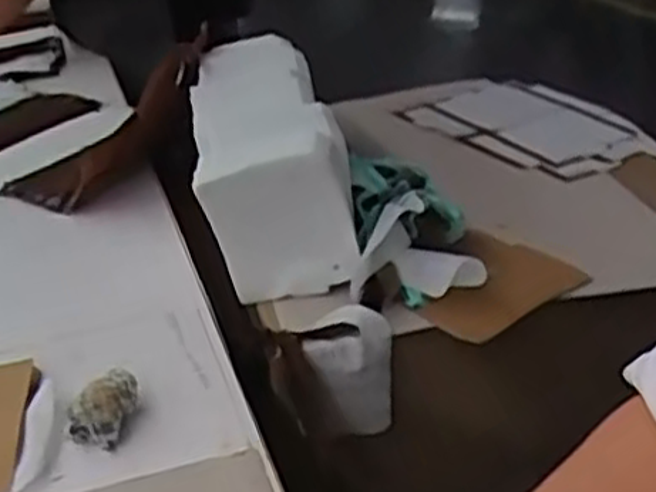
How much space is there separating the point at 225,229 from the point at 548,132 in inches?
18.41

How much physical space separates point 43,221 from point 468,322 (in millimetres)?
425

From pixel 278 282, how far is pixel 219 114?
0.537 ft

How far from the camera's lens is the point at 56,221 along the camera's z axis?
2.891 feet

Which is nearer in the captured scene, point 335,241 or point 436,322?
point 436,322

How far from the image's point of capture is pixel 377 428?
0.736 metres

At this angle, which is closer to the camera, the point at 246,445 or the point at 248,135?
the point at 246,445

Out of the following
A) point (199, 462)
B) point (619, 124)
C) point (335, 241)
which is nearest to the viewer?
point (199, 462)

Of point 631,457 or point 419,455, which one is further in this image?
point 419,455

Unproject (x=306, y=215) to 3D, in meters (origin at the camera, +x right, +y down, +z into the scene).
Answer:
(-0.017, -0.025, 0.747)

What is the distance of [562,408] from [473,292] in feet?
0.459

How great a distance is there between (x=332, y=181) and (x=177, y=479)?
28.9cm

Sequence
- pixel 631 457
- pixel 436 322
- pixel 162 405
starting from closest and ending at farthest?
pixel 631 457 → pixel 162 405 → pixel 436 322

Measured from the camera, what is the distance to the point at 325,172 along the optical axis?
2.408ft

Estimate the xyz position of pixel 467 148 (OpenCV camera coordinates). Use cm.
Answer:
(15.4, -10.8, 102.5)

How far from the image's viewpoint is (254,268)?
75.1cm

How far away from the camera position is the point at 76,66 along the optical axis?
138.5 centimetres

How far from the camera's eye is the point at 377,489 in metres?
0.735

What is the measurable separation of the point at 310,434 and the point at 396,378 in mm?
80

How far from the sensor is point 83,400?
578mm

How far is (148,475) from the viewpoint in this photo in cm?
55.2

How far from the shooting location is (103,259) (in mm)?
859

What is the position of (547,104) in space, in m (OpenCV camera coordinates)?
(0.259, -0.167, 1.095)
